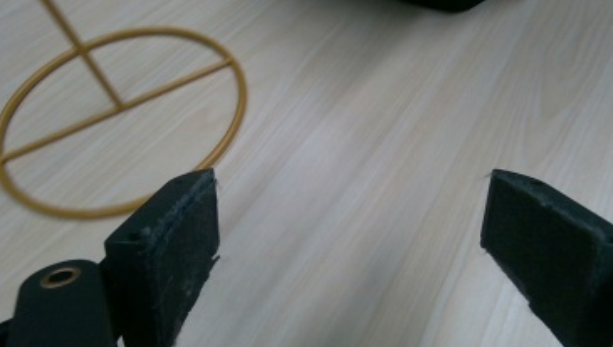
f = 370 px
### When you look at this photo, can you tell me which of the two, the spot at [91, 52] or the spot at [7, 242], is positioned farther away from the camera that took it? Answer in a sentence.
Comparing the spot at [7, 242] and the spot at [91, 52], the more distant object is the spot at [91, 52].

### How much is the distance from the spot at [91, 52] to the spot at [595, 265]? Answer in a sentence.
Going straight from the spot at [91, 52] to the spot at [595, 265] covers 31.9 cm.

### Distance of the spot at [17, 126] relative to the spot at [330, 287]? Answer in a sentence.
The direct distance between the spot at [330, 287] and the spot at [17, 126] works out to 22.4 cm.

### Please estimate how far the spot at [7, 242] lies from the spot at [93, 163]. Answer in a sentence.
As the crow flies, the spot at [7, 242] to the spot at [93, 163] is 5.7 cm.

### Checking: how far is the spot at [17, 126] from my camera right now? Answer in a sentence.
The spot at [17, 126] appears at a camera distance of 23.9 cm.

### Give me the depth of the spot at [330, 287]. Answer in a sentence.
From the viewpoint of this photo, the spot at [330, 287] is 17.6 cm away.

